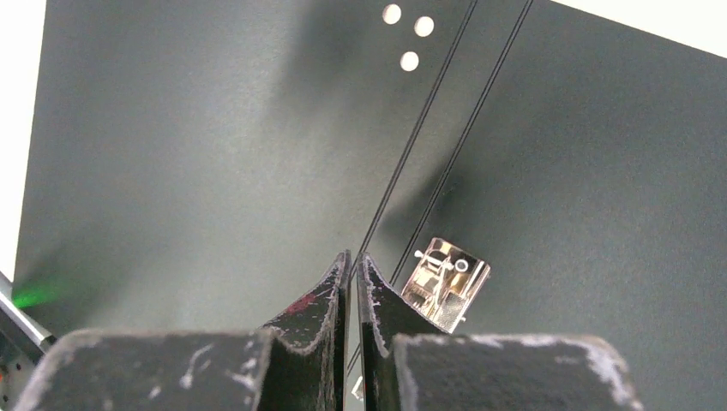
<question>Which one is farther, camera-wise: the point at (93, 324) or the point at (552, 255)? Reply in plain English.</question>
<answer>From the camera's viewpoint, the farther of the point at (93, 324) and the point at (552, 255) is the point at (93, 324).</answer>
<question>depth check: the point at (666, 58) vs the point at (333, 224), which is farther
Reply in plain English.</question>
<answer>In terms of distance to the camera, between the point at (666, 58) and the point at (333, 224) the larger belongs to the point at (333, 224).</answer>
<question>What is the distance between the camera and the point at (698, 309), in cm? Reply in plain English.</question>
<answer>The camera is separated from the point at (698, 309) by 14.1 cm.</answer>
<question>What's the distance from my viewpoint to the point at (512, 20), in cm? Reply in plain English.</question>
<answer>The picture puts the point at (512, 20) at a depth of 14.3 cm.</answer>
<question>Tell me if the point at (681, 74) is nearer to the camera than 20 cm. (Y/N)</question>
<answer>Y</answer>
